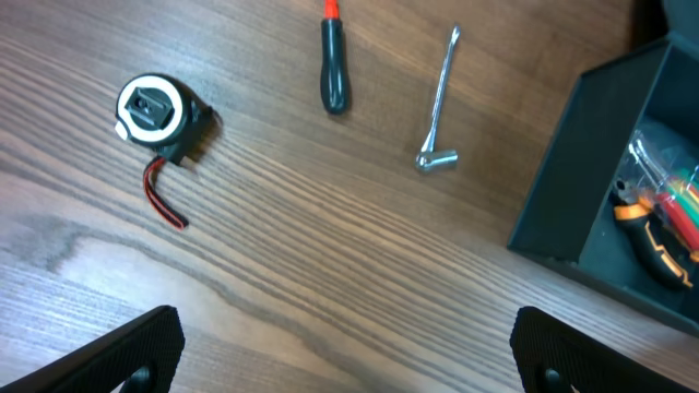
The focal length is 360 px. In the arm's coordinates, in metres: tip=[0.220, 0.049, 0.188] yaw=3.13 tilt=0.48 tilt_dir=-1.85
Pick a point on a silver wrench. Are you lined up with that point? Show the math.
Silver wrench: pixel (433, 159)
Where the gripper would land: (315, 237)
Error right in the picture ~ 0.097 m
Error up in the picture ~ 0.065 m
Picture right, in the arm's axes = (cos(yaw), sin(yaw)) = (cos(3.13), sin(3.13)) = (-1.000, 0.012)
Picture up, in the arm's axes = (-sin(yaw), cos(yaw)) = (-0.012, -1.000)
Move = error right * picture right + error up * picture up = 0.097 * (-1.000, 0.012) + 0.065 * (-0.012, -1.000) = (-0.098, -0.064) m
Goal = tip + move = (0.220, 0.049) + (-0.098, -0.064) = (0.122, -0.015) m
Distance to move = sqrt((-0.098)**2 + (-0.064)**2) = 0.117 m
Lined up (within 0.02 m)? 0.117 >= 0.02, so no
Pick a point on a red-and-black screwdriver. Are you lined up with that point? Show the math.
Red-and-black screwdriver: pixel (333, 74)
Where the gripper would land: (315, 237)
Error right in the picture ~ 0.012 m
Error up in the picture ~ 0.130 m
Picture right, in the arm's axes = (cos(yaw), sin(yaw)) = (cos(3.13), sin(3.13)) = (-1.000, 0.012)
Picture up, in the arm's axes = (-sin(yaw), cos(yaw)) = (-0.012, -1.000)
Move = error right * picture right + error up * picture up = 0.012 * (-1.000, 0.012) + 0.130 * (-0.012, -1.000) = (-0.014, -0.130) m
Goal = tip + move = (0.220, 0.049) + (-0.014, -0.130) = (0.206, -0.081) m
Distance to move = sqrt((-0.014)**2 + (-0.130)**2) = 0.131 m
Lined up (within 0.02 m)? 0.131 >= 0.02, so no
